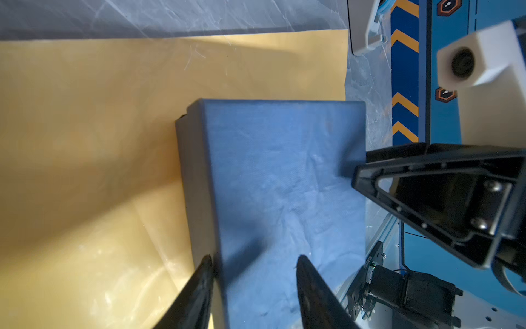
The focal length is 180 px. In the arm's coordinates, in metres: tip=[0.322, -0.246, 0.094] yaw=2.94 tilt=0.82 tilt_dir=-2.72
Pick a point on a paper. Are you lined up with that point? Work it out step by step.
Paper: pixel (97, 266)
Going straight down, the gripper lands at: (253, 267)
Error right in the image ~ -0.060 m
Error up in the image ~ -0.011 m
Image right, in the arm's axes = (cos(yaw), sin(yaw)) = (cos(2.94), sin(2.94)) = (-0.980, 0.200)
Image up, in the arm's axes = (-sin(yaw), cos(yaw)) = (-0.200, -0.980)
Move = error right * image right + error up * image up = -0.060 * (-0.980, 0.200) + (-0.011) * (-0.200, -0.980) = (0.061, -0.001) m
New position = tip + move = (0.322, -0.246) + (0.061, -0.001) = (0.383, -0.247) m
Distance to move = sqrt(0.061**2 + (-0.001)**2) = 0.061 m
Lined up (within 0.02 m)? 0.061 >= 0.02, so no
